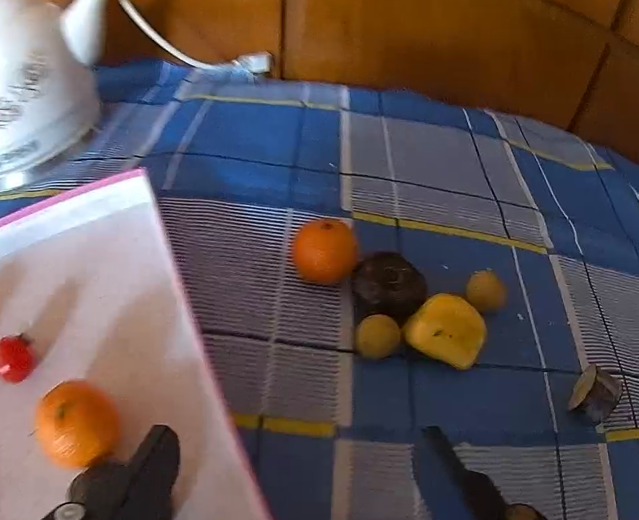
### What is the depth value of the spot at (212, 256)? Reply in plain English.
The distance between the camera and the spot at (212, 256) comes out to 25.5 cm.

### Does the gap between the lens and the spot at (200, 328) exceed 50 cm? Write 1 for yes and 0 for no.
0

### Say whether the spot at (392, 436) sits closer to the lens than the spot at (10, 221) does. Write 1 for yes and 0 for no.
1

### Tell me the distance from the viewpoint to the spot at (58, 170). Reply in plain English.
Measured from the camera, the spot at (58, 170) is 30.7 cm away.

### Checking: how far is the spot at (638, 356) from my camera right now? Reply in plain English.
The spot at (638, 356) has a depth from the camera of 24.9 cm.

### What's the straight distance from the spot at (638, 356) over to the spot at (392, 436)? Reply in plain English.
As the crow flies, the spot at (638, 356) to the spot at (392, 436) is 23.0 cm.

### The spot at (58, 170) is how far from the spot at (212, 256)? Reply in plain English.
The direct distance between the spot at (212, 256) and the spot at (58, 170) works out to 19.1 cm.

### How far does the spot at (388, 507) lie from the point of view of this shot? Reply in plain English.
In this image, the depth of the spot at (388, 507) is roughly 16.7 cm.

